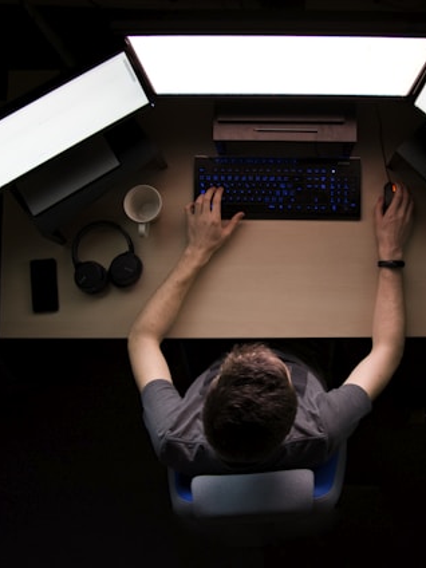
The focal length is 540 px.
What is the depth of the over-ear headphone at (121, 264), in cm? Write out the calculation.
Edge pixels: (99, 220), (98, 295)
Actual span parallel to the image plane ≈ 18.6 cm
Span in the image = sqrt((99 - 98)^2 + (295 - 220)^2) = 75 px
Depth = focal length * actual span / span in the image = 540 * 18.6 / 75 = 133.9 cm
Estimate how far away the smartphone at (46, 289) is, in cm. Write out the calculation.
Edge pixels: (42, 258), (46, 314)
Actual span parallel to the image plane ≈ 13.8 cm
Span in the image = sqrt((46 - 42)^2 + (314 - 258)^2) = 56 px
Depth = focal length * actual span / span in the image = 540 * 13.8 / 56 = 133.1 cm
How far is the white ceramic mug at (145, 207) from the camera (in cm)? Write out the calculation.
Edge pixels: (142, 184), (142, 236)
Actual span parallel to the image plane ≈ 13.1 cm
Span in the image = 236 - 184 = 52 px
Depth = focal length * actual span / span in the image = 540 * 13.1 / 52 = 136.0 cm
